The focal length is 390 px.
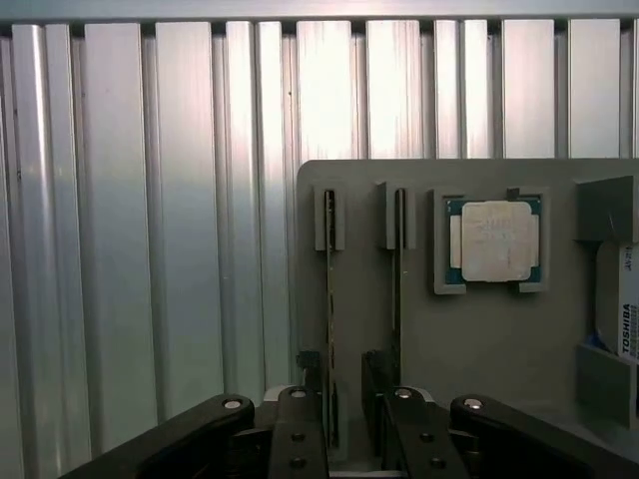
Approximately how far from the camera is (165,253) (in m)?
0.23

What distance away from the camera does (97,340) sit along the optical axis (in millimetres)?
225

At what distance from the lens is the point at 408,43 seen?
0.741 ft

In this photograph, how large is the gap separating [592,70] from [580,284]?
0.415 feet

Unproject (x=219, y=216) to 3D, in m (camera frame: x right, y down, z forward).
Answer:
(-0.057, -0.016, 0.226)

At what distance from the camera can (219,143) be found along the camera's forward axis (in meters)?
0.23

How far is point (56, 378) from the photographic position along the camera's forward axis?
0.738 ft

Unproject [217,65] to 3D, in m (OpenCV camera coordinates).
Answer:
(-0.059, -0.104, 0.226)

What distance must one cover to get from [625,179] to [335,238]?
145 mm

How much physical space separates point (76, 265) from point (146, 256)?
0.04 metres

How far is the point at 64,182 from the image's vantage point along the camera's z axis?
8.74 inches

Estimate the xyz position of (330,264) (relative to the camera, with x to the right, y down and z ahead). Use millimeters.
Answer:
(7, 11, 219)

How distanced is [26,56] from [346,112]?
0.604 ft

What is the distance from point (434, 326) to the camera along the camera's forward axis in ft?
0.73

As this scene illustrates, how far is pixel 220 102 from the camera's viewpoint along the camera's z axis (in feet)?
0.74

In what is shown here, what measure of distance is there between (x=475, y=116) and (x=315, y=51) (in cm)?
10.1

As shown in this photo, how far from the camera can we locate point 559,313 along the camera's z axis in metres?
0.23

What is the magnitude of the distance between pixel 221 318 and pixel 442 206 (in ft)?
0.46
